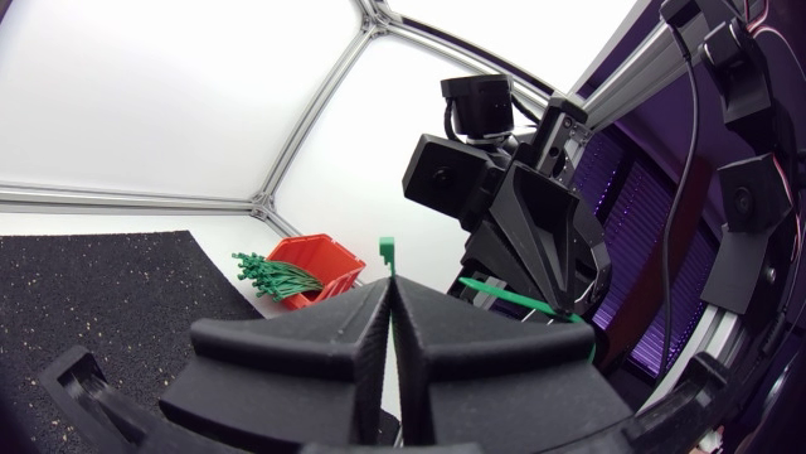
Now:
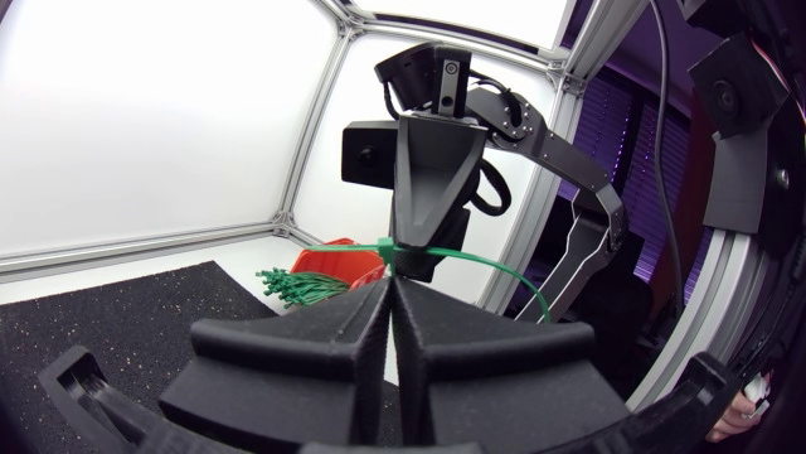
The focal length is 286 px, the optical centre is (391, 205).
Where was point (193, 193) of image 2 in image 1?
[180, 156]
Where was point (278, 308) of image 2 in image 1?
[249, 294]
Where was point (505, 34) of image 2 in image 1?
[521, 67]
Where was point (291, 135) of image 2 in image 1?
[290, 118]
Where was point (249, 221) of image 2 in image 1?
[229, 196]
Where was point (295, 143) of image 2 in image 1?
[292, 126]
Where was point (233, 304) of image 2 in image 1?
[203, 281]
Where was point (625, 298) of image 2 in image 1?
hidden
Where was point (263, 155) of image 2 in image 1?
[259, 132]
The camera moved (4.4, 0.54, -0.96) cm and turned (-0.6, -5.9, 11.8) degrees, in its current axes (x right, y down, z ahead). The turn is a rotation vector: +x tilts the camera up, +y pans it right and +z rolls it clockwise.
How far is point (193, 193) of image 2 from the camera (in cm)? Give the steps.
In image 1: (180, 156)
Lens distortion: too large to triangulate
Estimated depth ≈ 60.4 cm
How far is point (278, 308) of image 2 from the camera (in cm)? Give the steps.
In image 1: (249, 294)
Lens distortion: too large to triangulate
Estimated depth ≈ 54.5 cm
